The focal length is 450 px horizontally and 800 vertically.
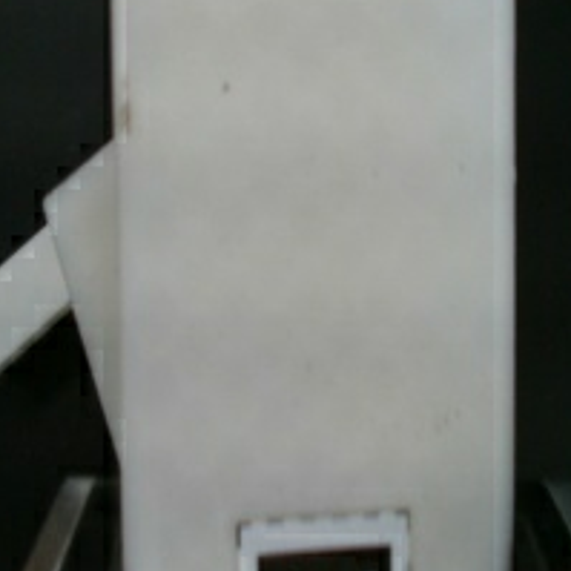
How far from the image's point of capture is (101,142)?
22.2 cm

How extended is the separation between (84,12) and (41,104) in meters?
0.03

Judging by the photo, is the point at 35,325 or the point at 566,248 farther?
the point at 566,248

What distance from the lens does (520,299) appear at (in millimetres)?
246

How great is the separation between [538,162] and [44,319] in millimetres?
248

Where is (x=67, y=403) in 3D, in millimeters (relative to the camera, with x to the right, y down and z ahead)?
(-108, 33, 227)

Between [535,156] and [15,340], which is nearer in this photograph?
[15,340]

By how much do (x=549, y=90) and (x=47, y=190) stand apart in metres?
0.26

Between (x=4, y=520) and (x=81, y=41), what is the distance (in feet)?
0.45

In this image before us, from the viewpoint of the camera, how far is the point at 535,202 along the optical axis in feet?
0.80

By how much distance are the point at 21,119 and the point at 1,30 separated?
2.5 centimetres

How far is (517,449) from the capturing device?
249mm

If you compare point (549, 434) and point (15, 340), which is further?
point (549, 434)

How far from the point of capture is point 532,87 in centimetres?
24.0

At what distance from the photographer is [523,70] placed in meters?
0.24

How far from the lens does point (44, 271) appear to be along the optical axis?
0.644 ft

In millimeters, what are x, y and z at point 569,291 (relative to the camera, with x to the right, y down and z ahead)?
(156, 2, 248)

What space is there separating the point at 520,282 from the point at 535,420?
0.145 ft

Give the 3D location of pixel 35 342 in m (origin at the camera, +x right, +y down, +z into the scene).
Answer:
(-0.122, 0.016, 0.225)

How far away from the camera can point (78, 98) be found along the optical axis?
0.22m

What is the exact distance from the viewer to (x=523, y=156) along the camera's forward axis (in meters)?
0.24
